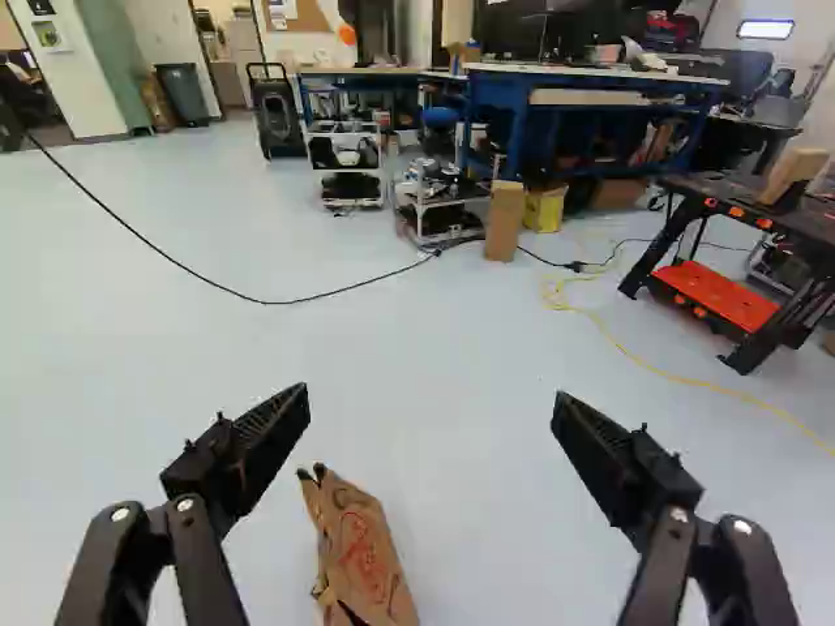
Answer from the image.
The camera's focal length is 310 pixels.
Check the length of the tall cardboard box. Round it. -> Approximately 0.5m.
I need the width of the tall cardboard box. Round it. -> About 0.2m across.
Do you think the yellow container or the tall cardboard box is closer to the camera? -> The tall cardboard box is closer to the camera.
Let me know the depth of the blue-framed worktop. Round it. -> Roughly 1.5m from the viewpoint.
